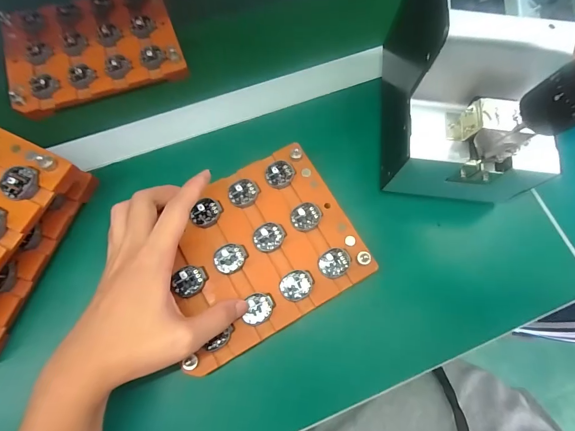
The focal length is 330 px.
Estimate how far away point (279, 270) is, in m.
0.29
